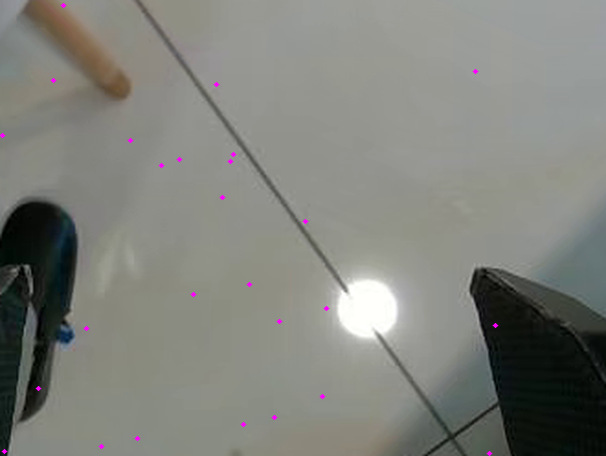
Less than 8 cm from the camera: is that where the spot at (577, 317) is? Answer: Nope
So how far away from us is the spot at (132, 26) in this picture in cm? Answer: 61.3
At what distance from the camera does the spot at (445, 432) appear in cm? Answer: 66.8
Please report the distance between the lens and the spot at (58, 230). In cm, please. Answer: 59.0
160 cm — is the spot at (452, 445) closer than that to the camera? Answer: Yep
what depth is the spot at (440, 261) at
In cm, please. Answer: 65.2
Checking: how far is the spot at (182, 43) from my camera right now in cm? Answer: 61.8
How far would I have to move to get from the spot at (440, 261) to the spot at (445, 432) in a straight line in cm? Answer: 14.8
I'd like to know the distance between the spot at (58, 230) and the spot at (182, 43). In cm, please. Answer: 19.0
